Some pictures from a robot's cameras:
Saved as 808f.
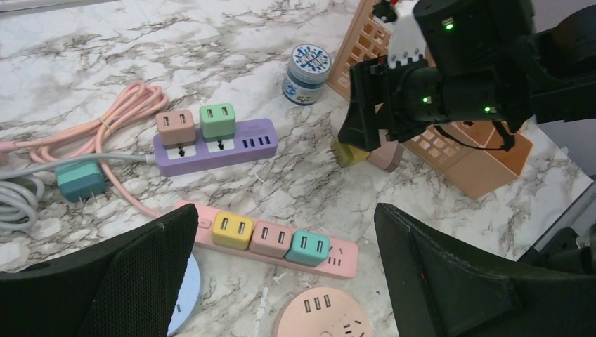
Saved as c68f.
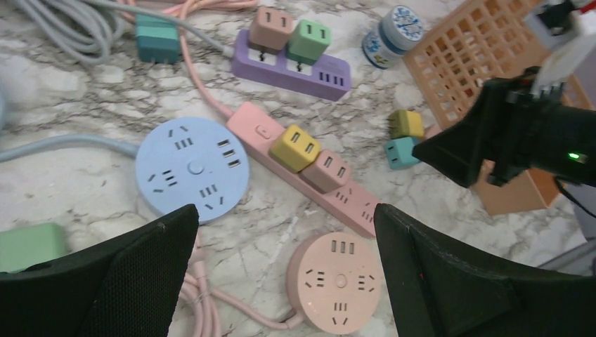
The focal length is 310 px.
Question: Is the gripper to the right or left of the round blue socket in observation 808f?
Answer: right

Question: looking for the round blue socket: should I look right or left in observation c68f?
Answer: left

